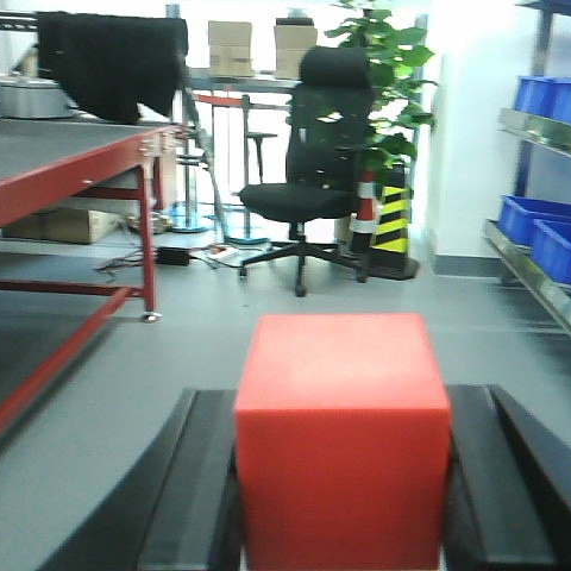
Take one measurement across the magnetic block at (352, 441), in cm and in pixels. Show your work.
Real size ≈ 3.3 cm
Edges: (237, 441), (449, 441)
Size in pixels = 449 − 237 = 212 px
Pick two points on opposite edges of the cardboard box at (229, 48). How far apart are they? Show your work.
Real size ≈ 23.8 cm
Edges: (209, 48), (250, 48)
Size in pixels = 250 − 209 = 41 px
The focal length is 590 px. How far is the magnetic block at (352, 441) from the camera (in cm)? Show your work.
Distance = focal length × real size ÷ size in pixels = 590 × 3.3 ÷ 212 = 9.2 cm
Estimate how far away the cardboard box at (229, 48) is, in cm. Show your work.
Distance = focal length × real size ÷ size in pixels = 590 × 23.8 ÷ 41 = 342.5 cm
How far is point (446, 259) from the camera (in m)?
3.259
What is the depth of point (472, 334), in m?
2.583
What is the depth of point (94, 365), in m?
2.187
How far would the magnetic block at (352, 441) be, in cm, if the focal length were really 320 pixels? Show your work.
Distance = focal length × real size ÷ size in pixels = 320 × 3.3 ÷ 212 = 5.0 cm
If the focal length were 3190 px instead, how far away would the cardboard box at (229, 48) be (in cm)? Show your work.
Distance = focal length × real size ÷ size in pixels = 3190 × 23.8 ÷ 41 = 1851.8 cm
